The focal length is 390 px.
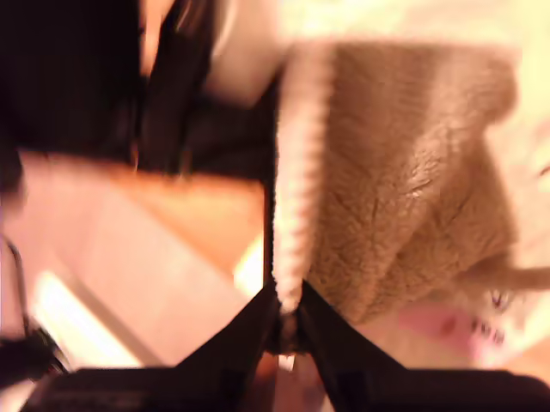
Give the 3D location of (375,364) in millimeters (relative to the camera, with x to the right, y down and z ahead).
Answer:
(19, 32, 79)

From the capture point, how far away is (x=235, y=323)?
3.84 inches

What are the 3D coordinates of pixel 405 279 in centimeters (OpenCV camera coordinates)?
(6.5, 3.8, 20.4)

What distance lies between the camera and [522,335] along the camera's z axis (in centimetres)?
21.3

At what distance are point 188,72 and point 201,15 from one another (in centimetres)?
2.4

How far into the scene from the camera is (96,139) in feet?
0.524

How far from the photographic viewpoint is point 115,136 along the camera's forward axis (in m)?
0.162

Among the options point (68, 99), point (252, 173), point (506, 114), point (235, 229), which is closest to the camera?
point (68, 99)

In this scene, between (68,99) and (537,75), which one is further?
(537,75)

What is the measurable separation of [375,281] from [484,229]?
0.068 meters

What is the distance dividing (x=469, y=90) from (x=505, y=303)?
117 mm

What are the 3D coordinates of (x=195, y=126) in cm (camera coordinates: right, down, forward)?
(-3.6, -3.4, 16.7)

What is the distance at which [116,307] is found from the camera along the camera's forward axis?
1.300 ft

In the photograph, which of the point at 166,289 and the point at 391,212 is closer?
the point at 391,212

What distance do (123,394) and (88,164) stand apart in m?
0.140

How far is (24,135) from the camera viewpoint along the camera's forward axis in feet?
0.490

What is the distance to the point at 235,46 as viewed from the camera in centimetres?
12.9

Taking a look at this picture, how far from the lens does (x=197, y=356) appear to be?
8.3 cm

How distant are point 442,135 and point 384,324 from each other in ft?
0.392

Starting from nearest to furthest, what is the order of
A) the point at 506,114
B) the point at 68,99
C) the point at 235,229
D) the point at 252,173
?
the point at 68,99 < the point at 252,173 < the point at 506,114 < the point at 235,229

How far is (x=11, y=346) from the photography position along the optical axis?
404mm

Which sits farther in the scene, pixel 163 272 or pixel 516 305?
pixel 163 272

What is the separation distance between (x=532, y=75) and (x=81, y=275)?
0.429m
